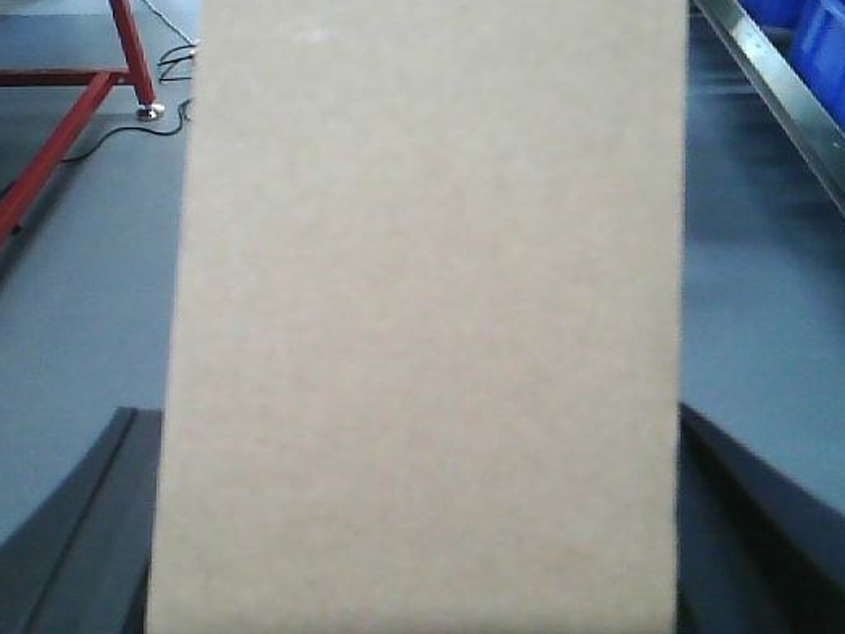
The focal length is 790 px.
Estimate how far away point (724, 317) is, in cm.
133.5
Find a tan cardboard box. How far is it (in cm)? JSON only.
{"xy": [421, 266], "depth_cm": 7.7}
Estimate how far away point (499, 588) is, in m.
0.075
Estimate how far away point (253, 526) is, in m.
0.074
